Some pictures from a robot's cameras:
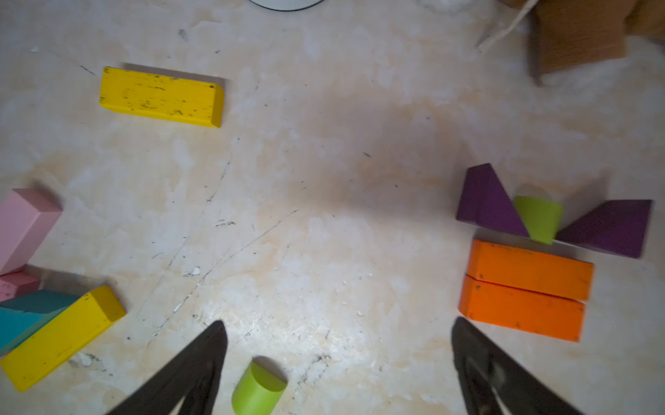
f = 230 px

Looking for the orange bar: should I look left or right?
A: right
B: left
A
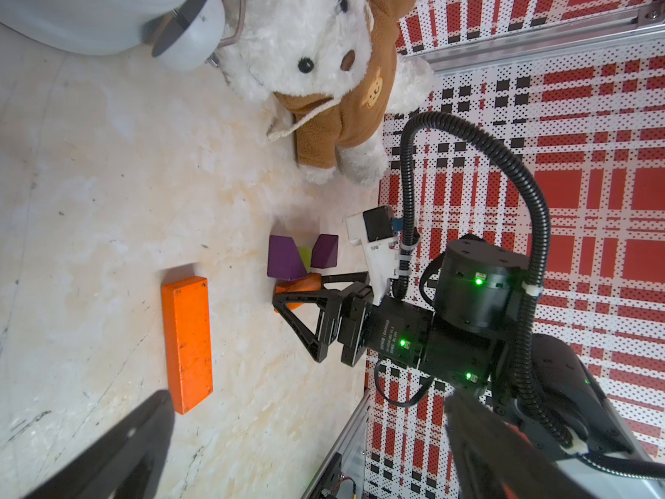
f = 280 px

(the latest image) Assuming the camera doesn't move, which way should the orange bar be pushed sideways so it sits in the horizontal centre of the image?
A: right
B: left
A
